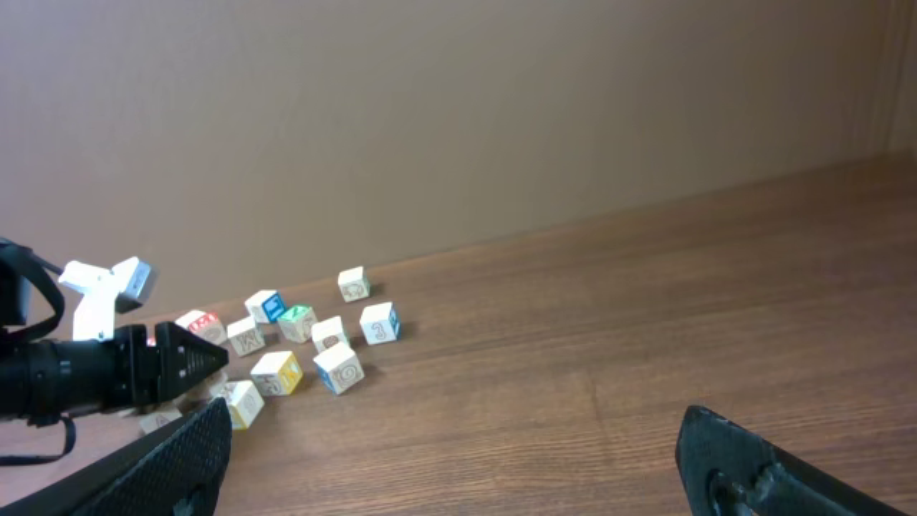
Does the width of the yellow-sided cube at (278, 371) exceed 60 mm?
no
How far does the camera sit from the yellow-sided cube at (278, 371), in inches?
around 16.5 in
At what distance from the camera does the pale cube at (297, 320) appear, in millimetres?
around 499 mm
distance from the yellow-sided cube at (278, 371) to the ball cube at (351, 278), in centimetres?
around 16.1 cm
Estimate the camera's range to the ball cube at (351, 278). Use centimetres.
around 55.4 cm
